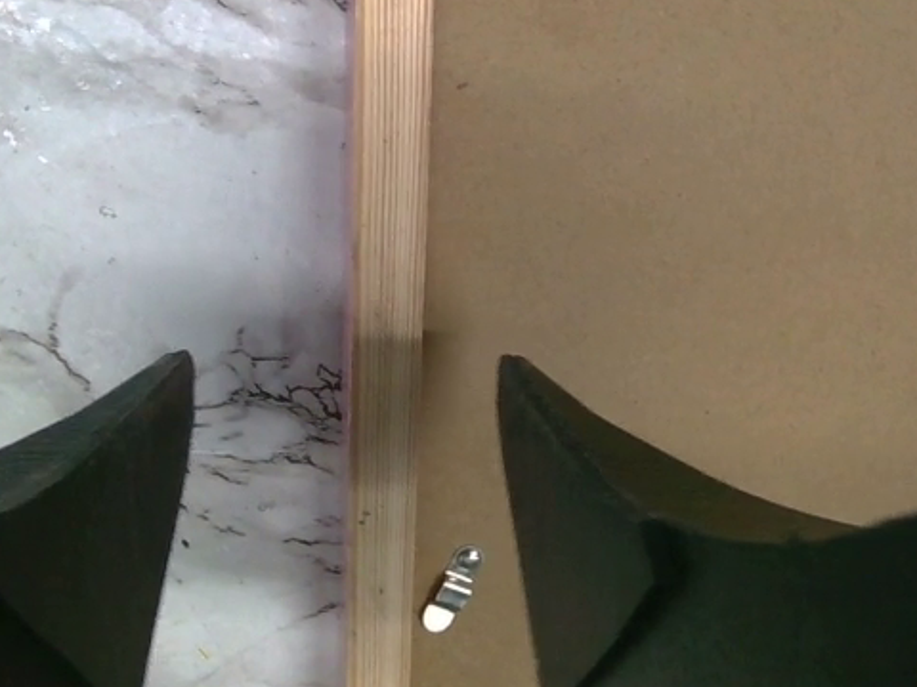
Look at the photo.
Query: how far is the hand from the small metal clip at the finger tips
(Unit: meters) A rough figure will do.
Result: 0.07 m
